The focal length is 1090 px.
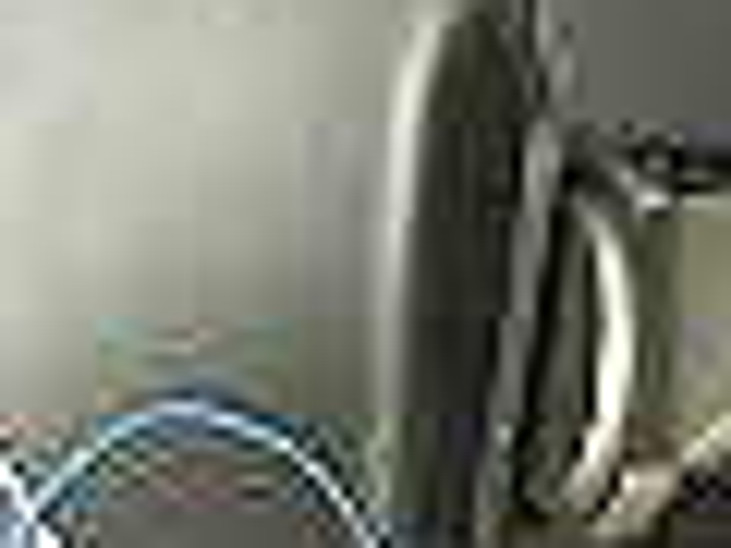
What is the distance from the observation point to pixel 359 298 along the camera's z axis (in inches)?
14.75

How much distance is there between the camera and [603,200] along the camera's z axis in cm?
33.5

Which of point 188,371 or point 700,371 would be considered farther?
point 188,371

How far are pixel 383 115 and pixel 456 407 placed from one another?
0.336 ft

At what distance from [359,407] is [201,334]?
0.058 meters

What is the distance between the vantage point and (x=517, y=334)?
0.347 meters

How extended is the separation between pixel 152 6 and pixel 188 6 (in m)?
0.011

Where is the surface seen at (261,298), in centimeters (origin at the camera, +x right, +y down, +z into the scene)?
(-3.3, 0.8, 36.9)

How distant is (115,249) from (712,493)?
20.1cm

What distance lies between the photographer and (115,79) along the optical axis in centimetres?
35.9

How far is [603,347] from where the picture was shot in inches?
12.14

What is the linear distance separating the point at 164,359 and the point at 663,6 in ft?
0.784

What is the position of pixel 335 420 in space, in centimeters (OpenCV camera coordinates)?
(-1.0, 5.0, 37.4)

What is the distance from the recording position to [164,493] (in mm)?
363

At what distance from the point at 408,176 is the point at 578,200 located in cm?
6.3

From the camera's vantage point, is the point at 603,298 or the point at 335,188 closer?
the point at 603,298

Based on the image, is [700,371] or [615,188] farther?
[615,188]

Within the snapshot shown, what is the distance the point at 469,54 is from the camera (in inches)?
14.77

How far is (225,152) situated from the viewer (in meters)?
0.366

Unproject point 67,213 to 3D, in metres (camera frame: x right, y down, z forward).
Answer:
(-0.091, -0.018, 0.356)

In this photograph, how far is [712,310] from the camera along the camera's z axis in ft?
0.904
